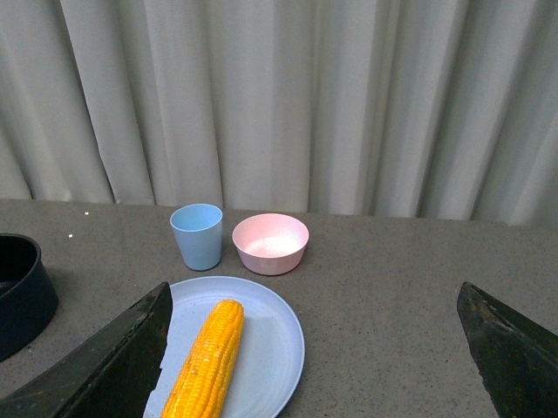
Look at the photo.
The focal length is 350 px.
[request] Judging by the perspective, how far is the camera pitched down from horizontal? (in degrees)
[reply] 30
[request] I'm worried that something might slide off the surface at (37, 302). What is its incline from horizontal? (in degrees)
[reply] 85
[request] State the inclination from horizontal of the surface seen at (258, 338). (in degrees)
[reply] 1
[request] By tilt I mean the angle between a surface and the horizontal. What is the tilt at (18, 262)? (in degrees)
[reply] 82
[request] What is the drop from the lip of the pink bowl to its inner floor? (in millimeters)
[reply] 43
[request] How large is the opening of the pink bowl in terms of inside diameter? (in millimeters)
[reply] 112
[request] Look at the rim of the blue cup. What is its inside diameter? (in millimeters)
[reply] 72
